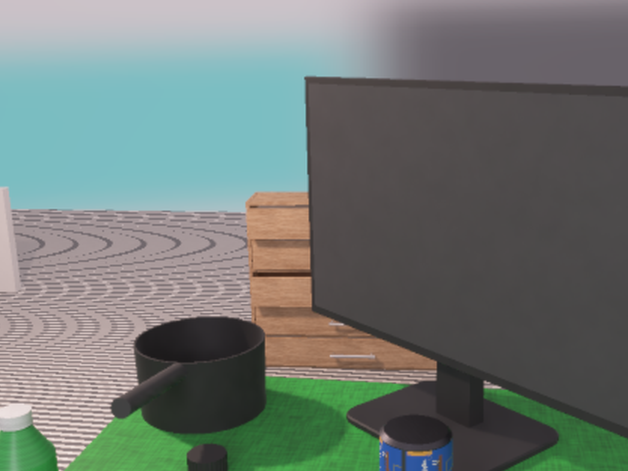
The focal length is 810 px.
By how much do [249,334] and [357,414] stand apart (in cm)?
19.5

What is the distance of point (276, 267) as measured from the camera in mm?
2734

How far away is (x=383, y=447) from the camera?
0.722m

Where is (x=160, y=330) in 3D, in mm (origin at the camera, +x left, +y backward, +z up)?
(210, -1105, -130)

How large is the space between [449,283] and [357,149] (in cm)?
21.5

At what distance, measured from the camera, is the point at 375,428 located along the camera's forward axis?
97.4cm

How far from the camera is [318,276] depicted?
1.147 m

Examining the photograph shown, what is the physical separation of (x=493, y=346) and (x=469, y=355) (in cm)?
4.1

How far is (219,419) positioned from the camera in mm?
994

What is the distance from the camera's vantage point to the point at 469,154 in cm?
88.3

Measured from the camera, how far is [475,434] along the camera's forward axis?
0.952 m

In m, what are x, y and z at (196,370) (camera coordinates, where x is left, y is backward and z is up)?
(0.141, -0.972, -0.163)

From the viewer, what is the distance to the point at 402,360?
2756mm

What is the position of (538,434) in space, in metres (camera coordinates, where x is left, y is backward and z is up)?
(-0.264, -0.948, -0.234)

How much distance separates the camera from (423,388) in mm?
1079
